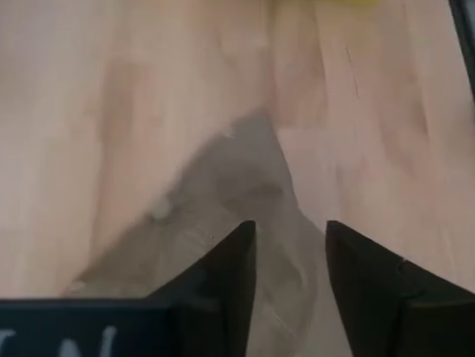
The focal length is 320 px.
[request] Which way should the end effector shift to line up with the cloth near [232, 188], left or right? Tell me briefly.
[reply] Going by the photo, left.
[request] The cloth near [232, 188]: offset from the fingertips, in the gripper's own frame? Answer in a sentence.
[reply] Shift 3.6 centimeters left, 3.7 centimeters down and 14.1 centimeters forward.
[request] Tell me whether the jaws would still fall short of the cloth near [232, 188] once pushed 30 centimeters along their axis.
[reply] No
